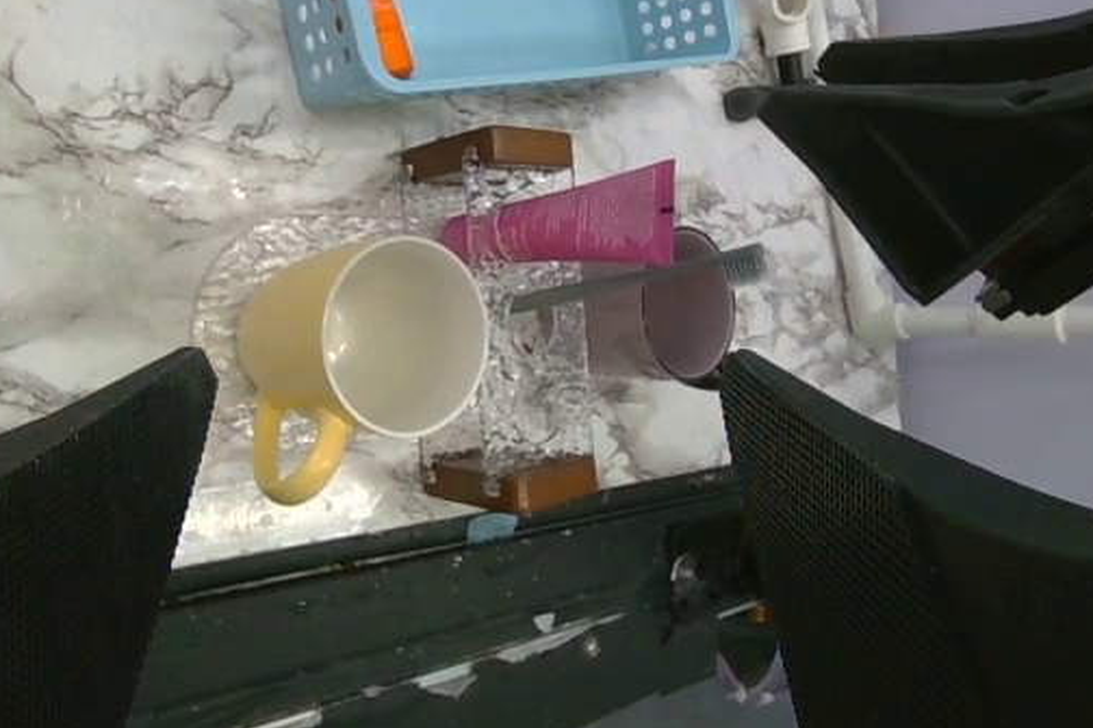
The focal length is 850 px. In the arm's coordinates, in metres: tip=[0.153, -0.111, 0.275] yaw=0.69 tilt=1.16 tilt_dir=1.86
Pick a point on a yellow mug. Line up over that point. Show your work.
Yellow mug: at (363, 336)
Spot straight below the gripper: (56, 372)
Gap right in the picture ≈ 0.133 m
Gap up in the picture ≈ 0.018 m
Picture right, in the arm's axes = (cos(yaw), sin(yaw)) = (cos(0.69), sin(0.69)) = (0.771, 0.637)
Picture up, in the arm's axes = (-sin(yaw), cos(yaw)) = (-0.637, 0.771)
Move = gap right × picture right + gap up × picture up = 0.133 × (0.771, 0.637) + 0.018 × (-0.637, 0.771) = (0.091, 0.099) m
Target = tip + move = (0.153, -0.111) + (0.091, 0.099) = (0.244, -0.012) m
Distance to move = √(0.091² + 0.099²) = 0.134 m
Already lined up (within 0.02 m)? 0.134 ≥ 0.02, so no
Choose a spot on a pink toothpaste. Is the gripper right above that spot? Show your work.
Pink toothpaste: at (619, 217)
Spot straight below the gripper: (56, 372)
Gap right in the picture ≈ 0.193 m
Gap up in the picture ≈ 0.069 m
Picture right, in the arm's axes = (cos(yaw), sin(yaw)) = (cos(0.69), sin(0.69)) = (0.771, 0.637)
Picture up, in the arm's axes = (-sin(yaw), cos(yaw)) = (-0.637, 0.771)
Move = gap right × picture right + gap up × picture up = 0.193 × (0.771, 0.637) + 0.069 × (-0.637, 0.771) = (0.105, 0.176) m
Target = tip + move = (0.153, -0.111) + (0.105, 0.176) = (0.258, 0.065) m
Distance to move = √(0.105² + 0.176²) = 0.205 m
Lined up (within 0.02 m)? 0.205 ≥ 0.02, so no
